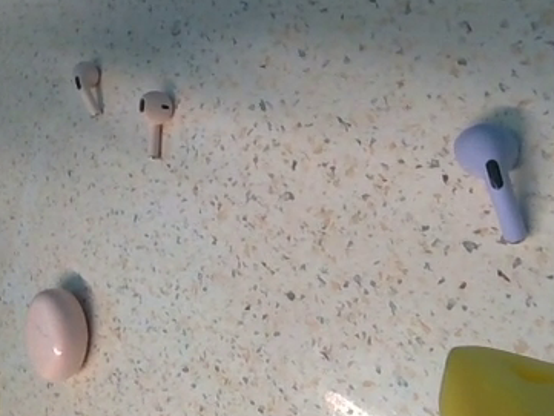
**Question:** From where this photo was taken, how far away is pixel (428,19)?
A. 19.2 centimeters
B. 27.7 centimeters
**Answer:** A

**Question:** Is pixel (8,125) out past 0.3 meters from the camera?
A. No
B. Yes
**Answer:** B

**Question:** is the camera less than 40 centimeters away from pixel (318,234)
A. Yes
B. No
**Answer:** A

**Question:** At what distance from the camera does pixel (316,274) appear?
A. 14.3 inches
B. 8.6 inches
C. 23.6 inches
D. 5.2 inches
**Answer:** B

